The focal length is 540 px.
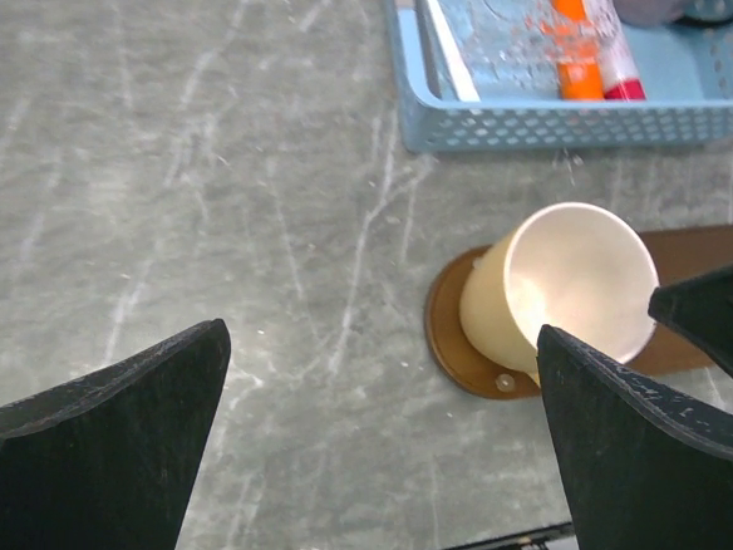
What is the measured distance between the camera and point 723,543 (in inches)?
2.41

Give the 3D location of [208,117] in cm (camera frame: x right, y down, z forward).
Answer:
(-10.6, -10.7, 37.2)

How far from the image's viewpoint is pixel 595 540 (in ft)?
0.334

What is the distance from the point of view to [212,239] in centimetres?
35.7

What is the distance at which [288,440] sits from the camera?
1.111 feet

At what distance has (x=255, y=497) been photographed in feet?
1.081

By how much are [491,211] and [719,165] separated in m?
0.213

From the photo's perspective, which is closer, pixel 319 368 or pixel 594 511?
pixel 594 511

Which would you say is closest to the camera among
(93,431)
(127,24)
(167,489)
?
(93,431)

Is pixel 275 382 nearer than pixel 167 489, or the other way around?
pixel 167 489

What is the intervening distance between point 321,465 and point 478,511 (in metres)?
0.107

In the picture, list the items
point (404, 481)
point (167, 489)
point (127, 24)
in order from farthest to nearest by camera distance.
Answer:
1. point (127, 24)
2. point (404, 481)
3. point (167, 489)

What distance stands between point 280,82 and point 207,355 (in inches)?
11.56

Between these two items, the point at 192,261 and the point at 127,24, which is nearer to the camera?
the point at 192,261

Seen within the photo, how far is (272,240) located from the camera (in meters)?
0.362

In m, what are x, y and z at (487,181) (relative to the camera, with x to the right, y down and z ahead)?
(0.090, -0.069, 0.395)

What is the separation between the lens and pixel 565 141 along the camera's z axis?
0.388 meters

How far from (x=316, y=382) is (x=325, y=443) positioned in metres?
0.038

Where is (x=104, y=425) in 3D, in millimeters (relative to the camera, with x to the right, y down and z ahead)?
(-43, 25, 92)

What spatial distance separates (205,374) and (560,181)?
0.341 meters

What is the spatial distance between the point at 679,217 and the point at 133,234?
15.80 inches

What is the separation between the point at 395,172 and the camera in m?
0.385

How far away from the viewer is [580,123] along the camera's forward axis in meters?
0.356
